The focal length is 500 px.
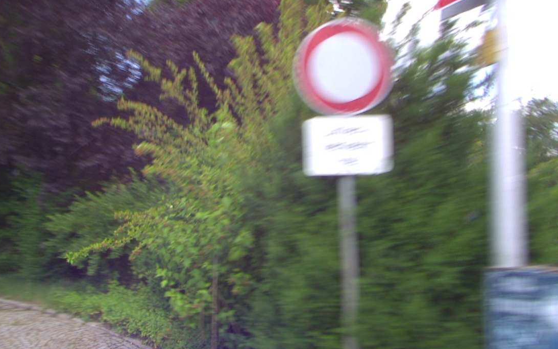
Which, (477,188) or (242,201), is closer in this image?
(477,188)

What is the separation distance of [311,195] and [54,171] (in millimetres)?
8794

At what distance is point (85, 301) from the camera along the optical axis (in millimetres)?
8201

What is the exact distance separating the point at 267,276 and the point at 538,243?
2.28 metres

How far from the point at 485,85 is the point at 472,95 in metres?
0.13

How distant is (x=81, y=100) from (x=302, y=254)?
951 centimetres

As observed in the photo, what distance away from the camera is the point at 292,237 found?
12.0ft

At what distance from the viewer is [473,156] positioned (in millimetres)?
3851

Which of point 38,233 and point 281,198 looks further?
point 38,233

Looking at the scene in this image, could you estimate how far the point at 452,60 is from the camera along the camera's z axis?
12.5ft

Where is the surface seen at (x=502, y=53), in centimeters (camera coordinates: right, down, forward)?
(128, -67, 324)

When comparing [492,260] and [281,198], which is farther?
[281,198]

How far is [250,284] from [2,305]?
22.4 ft

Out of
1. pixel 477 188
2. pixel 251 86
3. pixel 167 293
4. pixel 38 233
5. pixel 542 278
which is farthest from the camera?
pixel 38 233

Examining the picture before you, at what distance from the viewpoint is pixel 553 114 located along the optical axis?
9.56 meters

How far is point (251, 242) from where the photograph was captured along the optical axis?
14.0 ft

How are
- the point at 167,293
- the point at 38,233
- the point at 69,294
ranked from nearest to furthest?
1. the point at 167,293
2. the point at 69,294
3. the point at 38,233

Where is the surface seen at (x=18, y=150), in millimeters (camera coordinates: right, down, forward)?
(-6379, -601, 11544)

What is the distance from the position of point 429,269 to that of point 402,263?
167mm

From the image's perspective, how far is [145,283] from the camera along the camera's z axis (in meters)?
8.36

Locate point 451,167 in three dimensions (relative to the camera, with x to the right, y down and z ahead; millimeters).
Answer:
(1145, -35, 3661)

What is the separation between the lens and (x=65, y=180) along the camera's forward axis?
421 inches

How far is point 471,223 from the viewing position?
356cm
